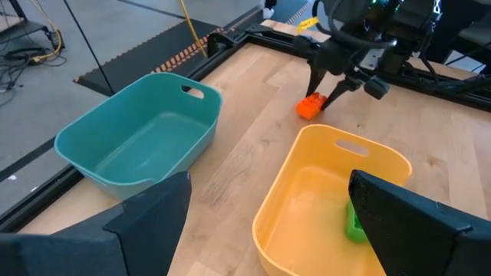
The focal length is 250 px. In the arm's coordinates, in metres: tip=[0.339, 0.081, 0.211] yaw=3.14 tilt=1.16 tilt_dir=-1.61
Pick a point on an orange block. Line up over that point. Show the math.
Orange block: at (308, 106)
Spot straight below the gripper: below the picture
Gap right in the picture ≈ 0.117 m
Gap up in the picture ≈ 0.309 m
Picture right, in the arm's axes = (cos(yaw), sin(yaw)) = (cos(3.14), sin(3.14)) = (-1.000, 0.002)
Picture up, in the arm's axes = (-sin(yaw), cos(yaw)) = (-0.002, -1.000)
Move = gap right × picture right + gap up × picture up = 0.117 × (-1.000, 0.002) + 0.309 × (-0.002, -1.000) = (-0.118, -0.309) m
Goal = tip + move = (0.339, 0.081) + (-0.118, -0.309) = (0.221, -0.228) m
Distance to move = √((-0.118)² + (-0.309)²) = 0.331 m
Lined up to begin with (within 0.02 m)? 0.331 ≥ 0.02, so no
